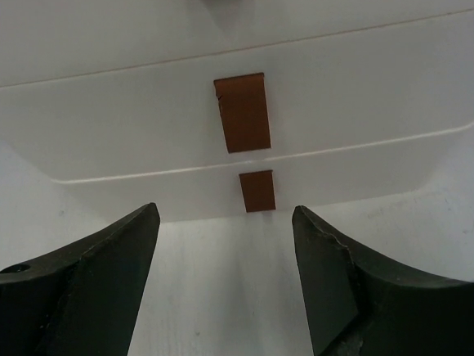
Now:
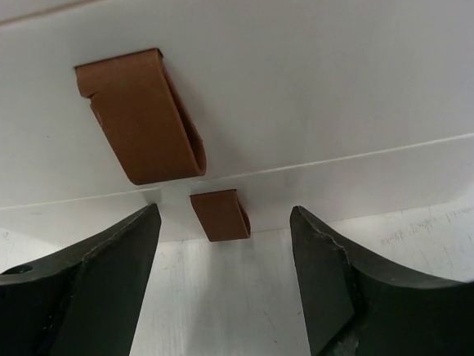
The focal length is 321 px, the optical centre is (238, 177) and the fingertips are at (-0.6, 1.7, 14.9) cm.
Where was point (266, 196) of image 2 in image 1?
[287, 178]
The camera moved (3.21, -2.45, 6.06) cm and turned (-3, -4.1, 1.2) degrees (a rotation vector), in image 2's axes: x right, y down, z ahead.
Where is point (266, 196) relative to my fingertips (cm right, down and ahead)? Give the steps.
In image 1: (287, 178)
Lens distortion: small
With the camera's turn undone = (287, 178) rotated by (3, 4.1, -1.2) degrees = (311, 160)
Disparity in x = 311 - 266 = 45 px
Pixels from centre = 311 - 238 = 73 px
Depth = (focal length * move right - pixels from centre * move ahead) / disparity = (321 * 3.21 - 73 * 6.06) / 45 = (1030.41 - 442.38) / 45 = 588.03 / 45 = 13.1 cm
Right of the camera = (x - centre x) * depth / focal length = (266 - 238) * 13.1 / 321 = 1.1 cm
Down from the camera = (y - centre y) * depth / focal length = (196 - 177) * 13.1 / 321 = 0.8 cm
From the fingertips = (right, down, depth) - fingertips = (1.1, 0.8, 13.1) - (-0.6, 1.7, 14.9) = (1.7, -0.9, -1.8) cm
If I closed now, would that point be between the fingertips? no
